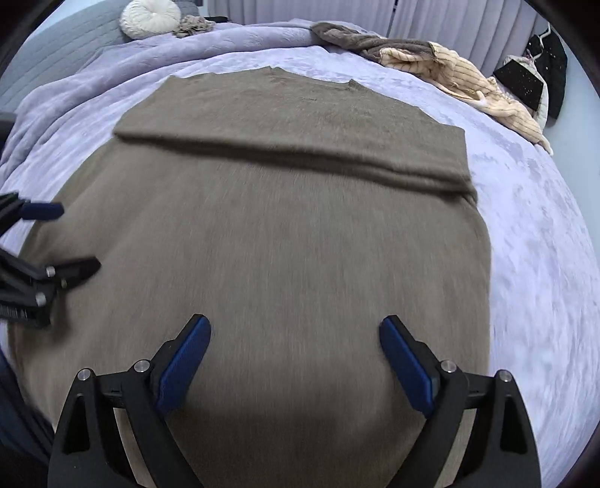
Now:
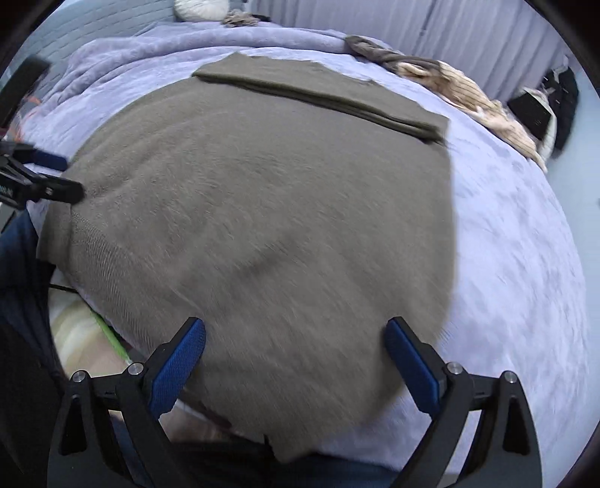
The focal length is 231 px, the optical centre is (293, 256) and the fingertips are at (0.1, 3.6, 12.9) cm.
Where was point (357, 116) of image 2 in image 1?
[342, 174]
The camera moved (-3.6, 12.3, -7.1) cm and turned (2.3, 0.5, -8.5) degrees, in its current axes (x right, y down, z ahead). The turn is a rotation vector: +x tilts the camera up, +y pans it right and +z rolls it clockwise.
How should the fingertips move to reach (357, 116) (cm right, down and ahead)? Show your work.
In image 1: (342, 174)
Lens distortion: too large to triangulate
Depth ≈ 24.1 cm
Right of the camera ≈ 7.9 cm
Down from the camera ≈ -17.5 cm
Offset = (right, down, depth) - fingertips = (7.9, -17.5, 24.1) - (0.1, 3.6, 12.9) = (7.8, -21.1, 11.2) cm
Would closing now pinch that exact spot? no
